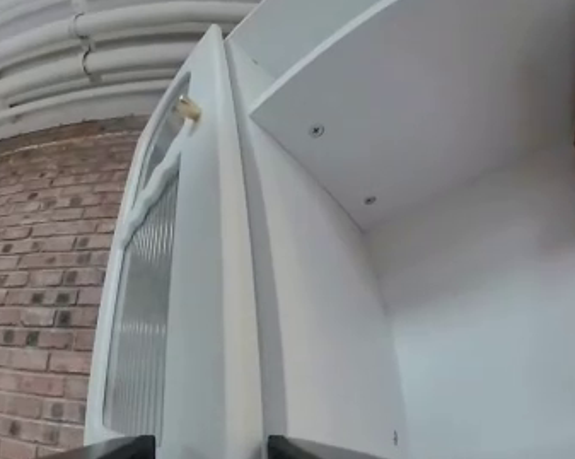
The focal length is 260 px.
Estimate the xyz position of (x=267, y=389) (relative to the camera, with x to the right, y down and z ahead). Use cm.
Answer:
(-0.6, 7.0, 10.0)

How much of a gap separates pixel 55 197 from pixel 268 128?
87.3cm

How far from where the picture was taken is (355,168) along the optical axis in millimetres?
301

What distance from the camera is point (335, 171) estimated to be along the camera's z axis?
0.301 m

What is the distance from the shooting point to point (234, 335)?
0.332ft

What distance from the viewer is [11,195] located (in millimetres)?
637

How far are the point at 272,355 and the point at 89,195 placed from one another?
0.900 meters

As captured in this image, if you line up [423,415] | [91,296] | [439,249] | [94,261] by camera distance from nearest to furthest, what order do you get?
[423,415] → [439,249] → [91,296] → [94,261]

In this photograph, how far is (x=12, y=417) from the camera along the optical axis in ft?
0.827

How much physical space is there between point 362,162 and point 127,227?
29.8cm

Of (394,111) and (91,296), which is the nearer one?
(394,111)

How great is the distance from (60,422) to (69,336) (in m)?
0.210

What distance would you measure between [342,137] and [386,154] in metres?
0.056

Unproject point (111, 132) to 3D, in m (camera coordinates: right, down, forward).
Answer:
(-0.715, -0.472, 0.965)

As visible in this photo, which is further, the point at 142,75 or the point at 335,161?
the point at 142,75

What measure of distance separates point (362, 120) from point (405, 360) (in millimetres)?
259

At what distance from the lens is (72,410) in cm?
32.6

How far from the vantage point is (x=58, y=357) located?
0.385m

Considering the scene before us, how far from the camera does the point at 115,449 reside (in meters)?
0.050

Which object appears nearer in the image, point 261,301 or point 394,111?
point 261,301

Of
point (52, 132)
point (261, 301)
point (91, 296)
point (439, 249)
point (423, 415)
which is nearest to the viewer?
point (261, 301)

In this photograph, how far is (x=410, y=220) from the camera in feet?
1.164

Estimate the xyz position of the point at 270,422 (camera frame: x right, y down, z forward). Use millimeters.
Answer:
(-3, 82, 92)
